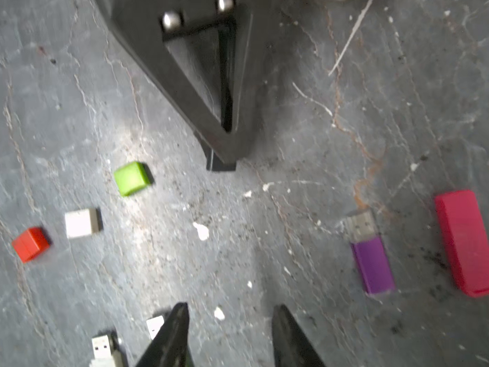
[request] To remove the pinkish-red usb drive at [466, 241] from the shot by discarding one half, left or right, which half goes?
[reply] right
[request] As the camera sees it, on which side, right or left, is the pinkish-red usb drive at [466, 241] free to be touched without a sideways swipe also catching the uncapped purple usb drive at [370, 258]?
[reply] right
